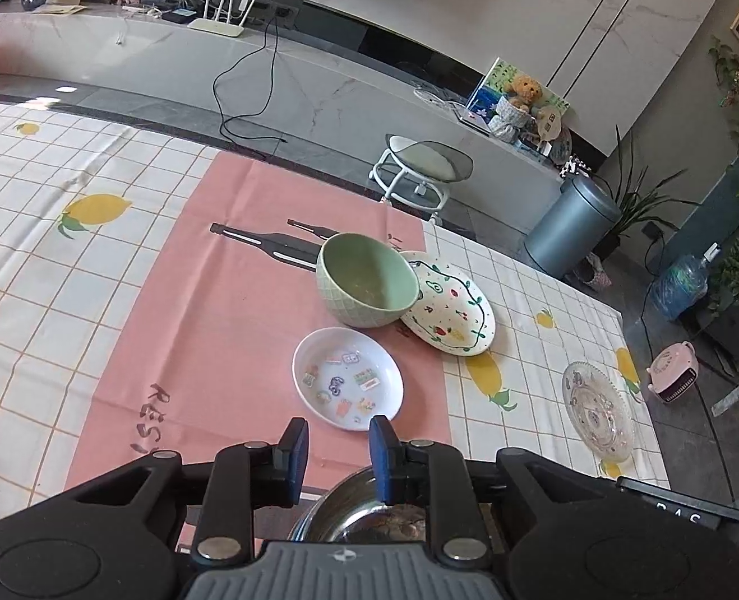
Question: Please tell me whether the point at x=448, y=521 or the point at x=236, y=8 is farther from the camera.
A) the point at x=236, y=8
B) the point at x=448, y=521
Answer: A

Question: From this vantage point, how far off is the point at x=110, y=82?
A) 740 mm
B) 1951 mm
C) 1202 mm
Answer: C

Question: What's the distance from my viewpoint to the point at x=375, y=104?
A) 5006 mm
B) 2593 mm
C) 9668 mm
D) 1343 mm
Answer: D

